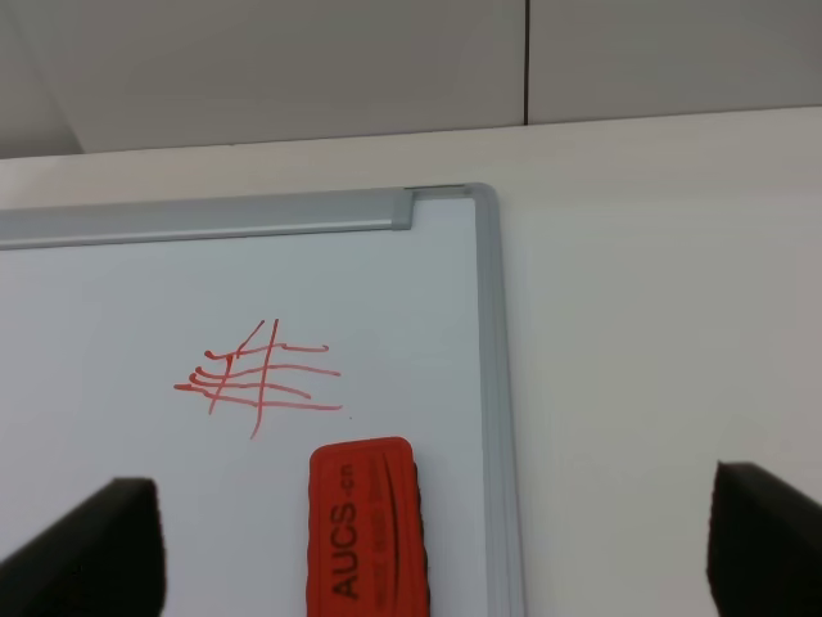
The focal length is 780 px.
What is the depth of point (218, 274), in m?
0.581
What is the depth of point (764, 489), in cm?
10.8
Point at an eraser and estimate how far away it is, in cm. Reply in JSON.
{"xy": [361, 526], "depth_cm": 39.4}
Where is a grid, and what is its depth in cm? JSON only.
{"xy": [262, 375], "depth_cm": 50.5}
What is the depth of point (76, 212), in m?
0.651
